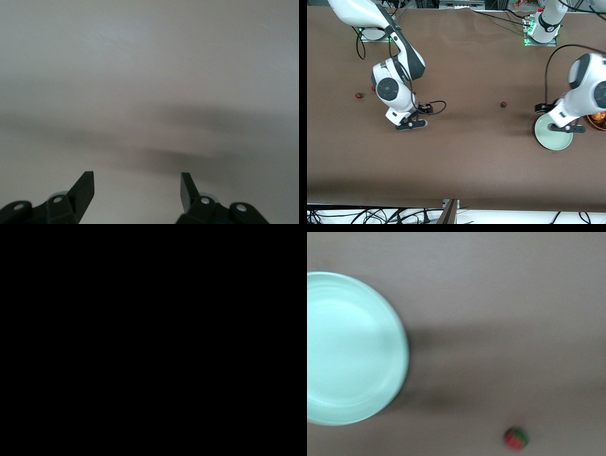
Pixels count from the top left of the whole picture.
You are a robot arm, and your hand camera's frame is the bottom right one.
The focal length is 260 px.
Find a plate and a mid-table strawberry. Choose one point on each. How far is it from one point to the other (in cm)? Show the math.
Plate: pixel (328, 346), depth ≈ 34.3 cm
Mid-table strawberry: pixel (516, 438), depth ≈ 37.6 cm
Difference across the image ≈ 29.2 cm
Depth difference = 37.6 - 34.3 = 3.3 cm
Total distance = √(difference across the image² + depth difference²) = √(29.2² + 3.3²) = 29.4 cm
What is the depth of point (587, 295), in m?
0.332
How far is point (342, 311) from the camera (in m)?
0.331
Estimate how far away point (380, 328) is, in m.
0.336
